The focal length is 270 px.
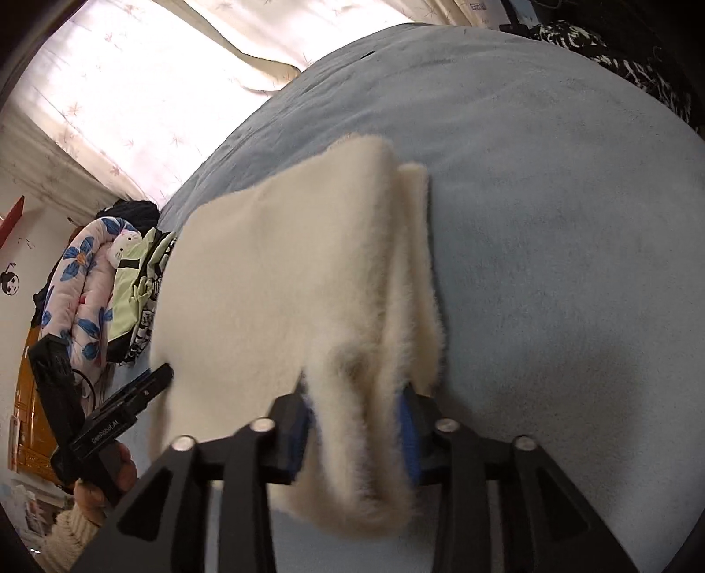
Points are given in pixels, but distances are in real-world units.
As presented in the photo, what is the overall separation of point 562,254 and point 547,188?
0.053 m

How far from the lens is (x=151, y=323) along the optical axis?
45.7 cm

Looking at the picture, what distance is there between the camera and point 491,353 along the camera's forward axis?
0.121m

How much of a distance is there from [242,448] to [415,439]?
5.1 centimetres

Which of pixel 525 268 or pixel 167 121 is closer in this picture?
pixel 525 268

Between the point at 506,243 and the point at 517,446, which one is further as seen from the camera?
the point at 506,243

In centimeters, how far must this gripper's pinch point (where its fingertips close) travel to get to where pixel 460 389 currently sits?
5.3

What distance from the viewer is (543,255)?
122mm

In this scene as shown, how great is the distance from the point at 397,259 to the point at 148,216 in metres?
1.364

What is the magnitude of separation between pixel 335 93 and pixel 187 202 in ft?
1.951

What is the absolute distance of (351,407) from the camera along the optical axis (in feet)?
0.337

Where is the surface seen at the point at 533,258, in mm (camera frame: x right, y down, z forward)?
(101, -26, 126)

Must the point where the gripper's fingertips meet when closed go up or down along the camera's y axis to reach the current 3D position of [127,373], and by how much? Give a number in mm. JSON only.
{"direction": "down", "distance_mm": 151}

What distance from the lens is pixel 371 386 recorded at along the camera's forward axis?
11.4cm

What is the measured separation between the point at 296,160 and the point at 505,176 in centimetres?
29.8

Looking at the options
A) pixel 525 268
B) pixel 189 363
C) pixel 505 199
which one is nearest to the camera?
pixel 525 268

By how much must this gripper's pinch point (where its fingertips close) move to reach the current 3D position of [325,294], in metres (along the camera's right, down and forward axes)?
(-0.016, -0.042, 0.015)

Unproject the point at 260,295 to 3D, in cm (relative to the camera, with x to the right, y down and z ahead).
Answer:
(-6.5, -0.6, 17.9)

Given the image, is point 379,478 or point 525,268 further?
point 525,268

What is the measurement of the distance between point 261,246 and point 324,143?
21.9 cm

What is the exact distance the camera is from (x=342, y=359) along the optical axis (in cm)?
11.3

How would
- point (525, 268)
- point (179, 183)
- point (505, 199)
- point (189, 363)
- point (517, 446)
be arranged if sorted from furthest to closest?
point (179, 183) → point (189, 363) → point (505, 199) → point (525, 268) → point (517, 446)

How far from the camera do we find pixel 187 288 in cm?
23.0

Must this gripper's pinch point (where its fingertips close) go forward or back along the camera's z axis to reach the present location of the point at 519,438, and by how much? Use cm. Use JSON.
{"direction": "back", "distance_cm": 6.4}

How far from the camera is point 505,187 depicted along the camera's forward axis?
152 millimetres

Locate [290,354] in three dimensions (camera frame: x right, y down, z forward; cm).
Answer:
(-3.6, 2.8, 14.6)

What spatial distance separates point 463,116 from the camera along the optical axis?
0.659ft
